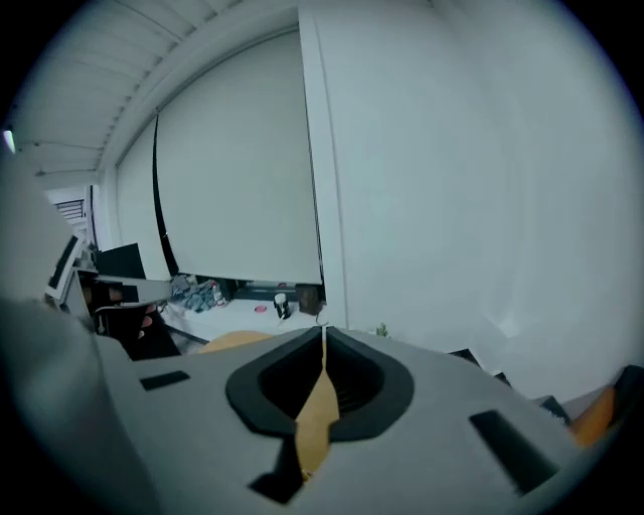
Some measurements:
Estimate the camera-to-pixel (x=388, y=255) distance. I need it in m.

It's about 0.663 metres away.

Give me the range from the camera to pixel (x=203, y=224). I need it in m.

About 1.039 metres from the camera.

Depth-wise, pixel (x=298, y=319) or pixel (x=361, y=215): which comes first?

That would be pixel (x=361, y=215).

